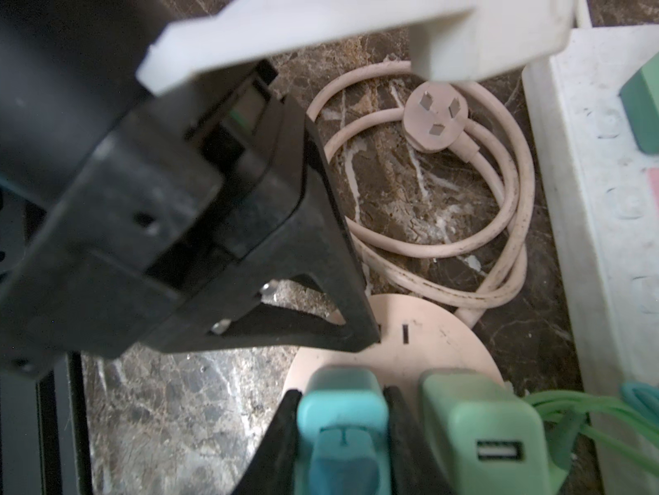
- I want to know how far the point at (409,325) is from the camera. I need it in centimeters. No need to be exact.
- around 12 centimetres
- Which is the more distant of the point at (289,375) and the point at (21,423)?
- the point at (21,423)
- For this image, determine the depth of the point at (576,444). I need it in centimeters. No need to be exact.
- around 13 centimetres
- What depth does the camera see the point at (606,187) at (centimeters)? No need to be exact.
- around 13 centimetres
